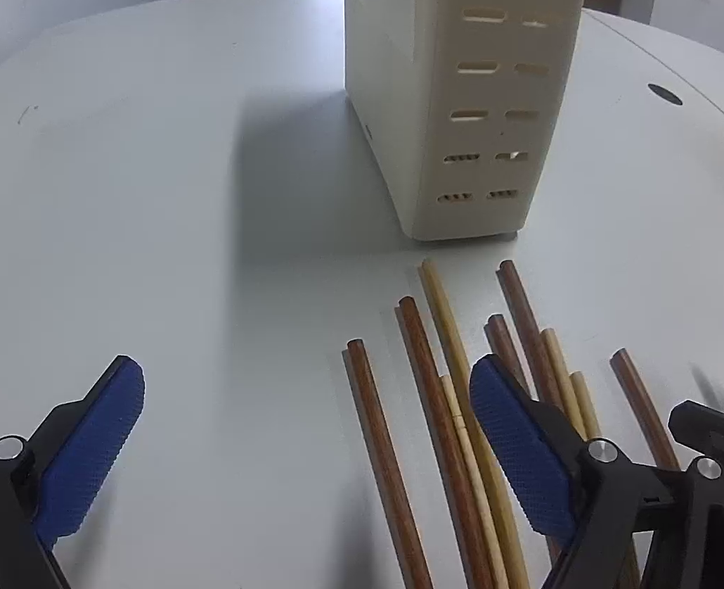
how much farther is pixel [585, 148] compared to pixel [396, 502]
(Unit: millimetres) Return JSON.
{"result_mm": 168}
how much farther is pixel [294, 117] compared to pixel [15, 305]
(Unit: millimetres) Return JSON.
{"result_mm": 129}
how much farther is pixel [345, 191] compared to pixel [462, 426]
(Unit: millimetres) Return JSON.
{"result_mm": 91}
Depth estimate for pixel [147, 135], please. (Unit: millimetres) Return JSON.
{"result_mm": 302}
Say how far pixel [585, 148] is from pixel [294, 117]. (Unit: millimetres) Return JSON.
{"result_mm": 248}
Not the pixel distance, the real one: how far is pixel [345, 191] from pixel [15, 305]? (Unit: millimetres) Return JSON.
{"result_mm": 215}
